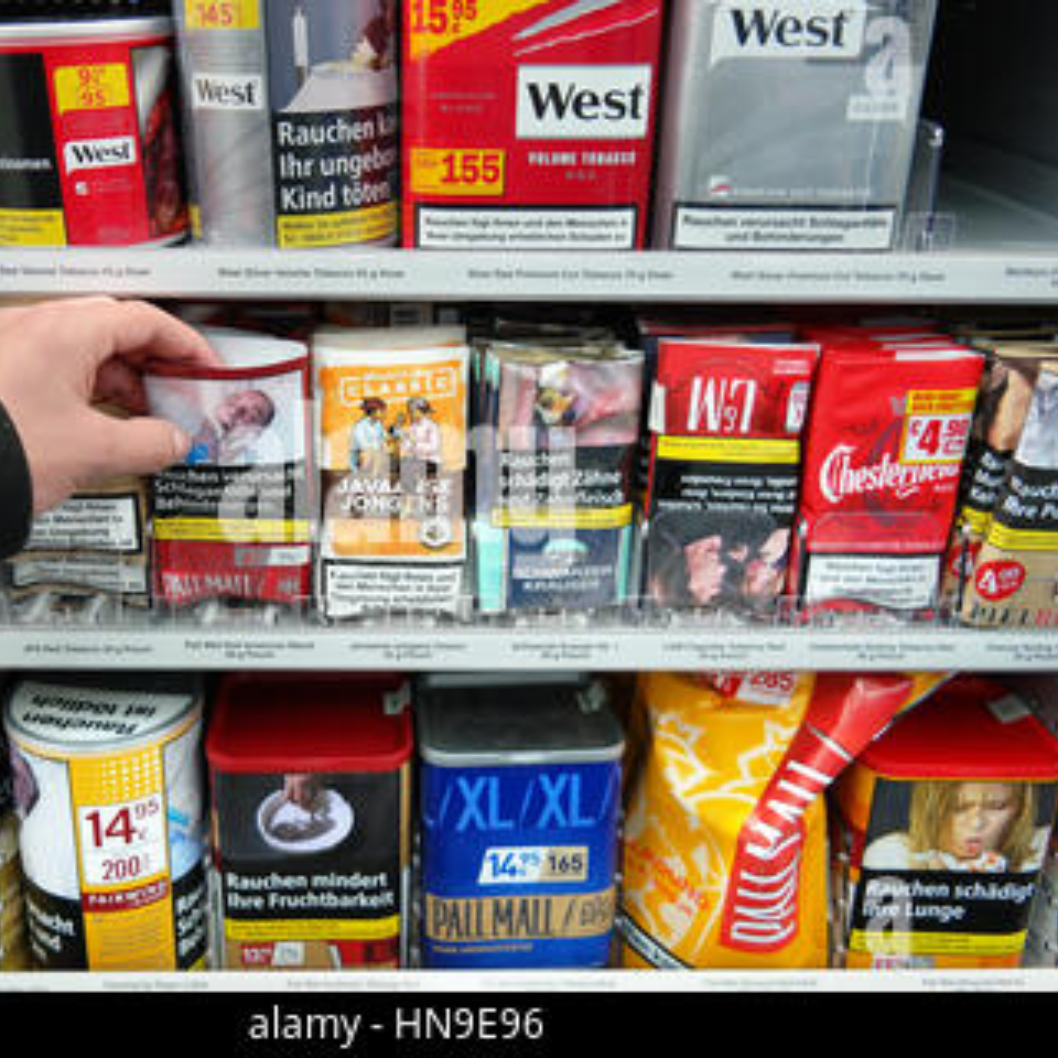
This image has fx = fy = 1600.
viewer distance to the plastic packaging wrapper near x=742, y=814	90 cm
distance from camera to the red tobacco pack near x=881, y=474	84 cm
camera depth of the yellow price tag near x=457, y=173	78 cm
